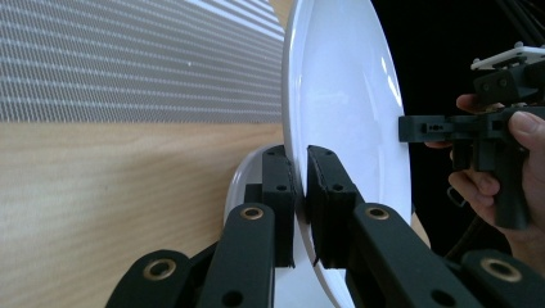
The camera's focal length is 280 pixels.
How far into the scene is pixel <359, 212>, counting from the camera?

6.8 cm

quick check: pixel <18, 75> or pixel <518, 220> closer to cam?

Pixel <18, 75>

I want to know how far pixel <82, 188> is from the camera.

15.0 cm

